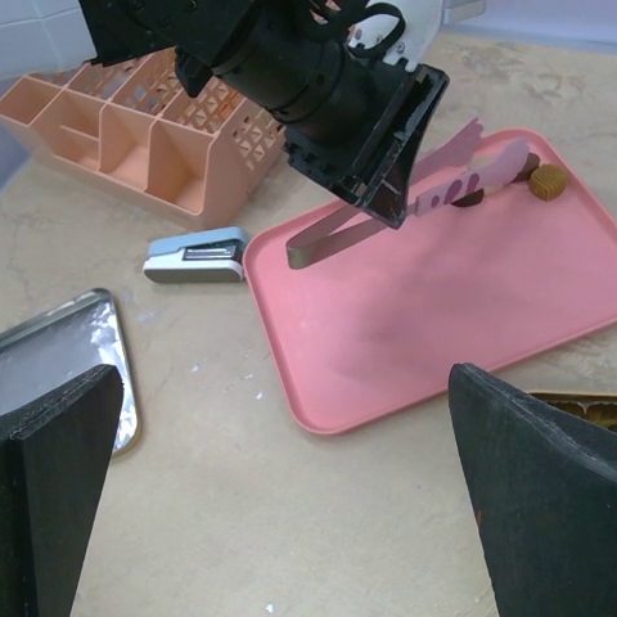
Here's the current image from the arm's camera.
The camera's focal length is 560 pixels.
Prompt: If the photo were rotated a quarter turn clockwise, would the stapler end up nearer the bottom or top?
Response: Top.

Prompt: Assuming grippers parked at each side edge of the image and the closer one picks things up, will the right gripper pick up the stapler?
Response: No.

